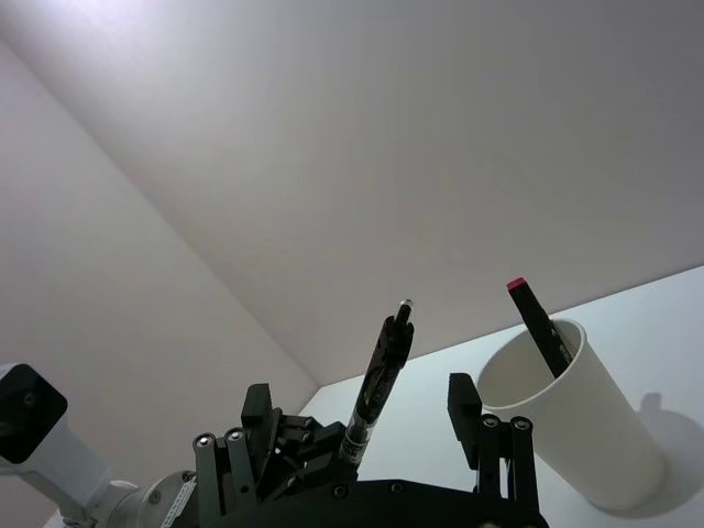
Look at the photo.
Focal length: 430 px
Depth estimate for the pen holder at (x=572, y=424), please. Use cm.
26.9 centimeters
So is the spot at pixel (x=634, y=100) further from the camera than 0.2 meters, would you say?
yes
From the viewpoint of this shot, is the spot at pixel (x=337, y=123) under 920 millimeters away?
yes
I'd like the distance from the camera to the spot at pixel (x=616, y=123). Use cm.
40.6 centimeters
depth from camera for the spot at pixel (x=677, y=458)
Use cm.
30.8 centimeters
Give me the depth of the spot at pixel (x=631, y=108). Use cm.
39.2 centimeters
